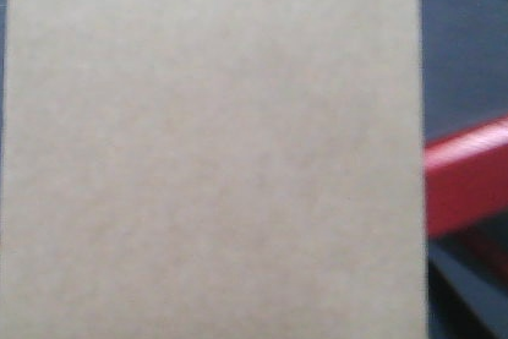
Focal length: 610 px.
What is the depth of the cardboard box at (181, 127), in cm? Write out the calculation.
Physical size ≈ 5.2 cm
Opposite edges: (4, 127), (421, 127)
Size in pixels = 421 - 4 = 417 px
Distance from the camera = focal length · physical size / size in pixels = 610 · 5.2 / 417 = 7.6 cm
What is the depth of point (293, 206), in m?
0.07
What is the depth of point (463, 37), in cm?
67.2
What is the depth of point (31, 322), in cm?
7.2
